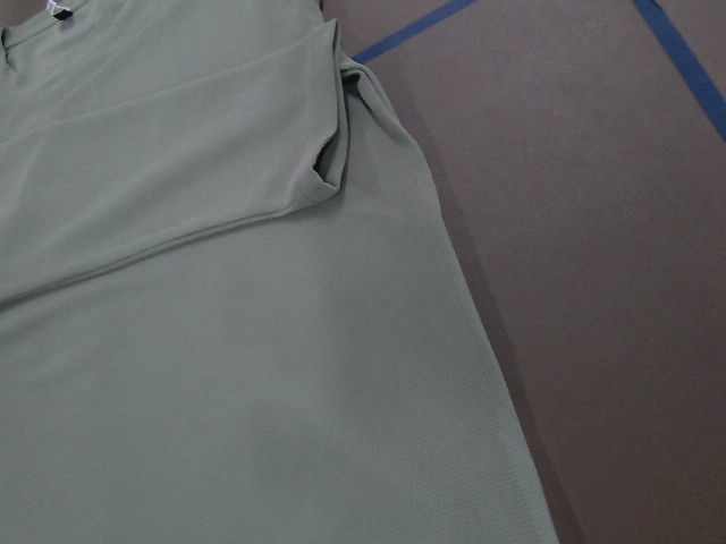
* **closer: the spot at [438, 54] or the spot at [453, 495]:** spot at [453, 495]
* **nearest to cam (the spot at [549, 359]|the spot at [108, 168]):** spot at [549, 359]
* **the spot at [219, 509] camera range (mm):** 290
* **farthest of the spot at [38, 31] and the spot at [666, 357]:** spot at [38, 31]
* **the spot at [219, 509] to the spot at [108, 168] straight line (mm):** 271
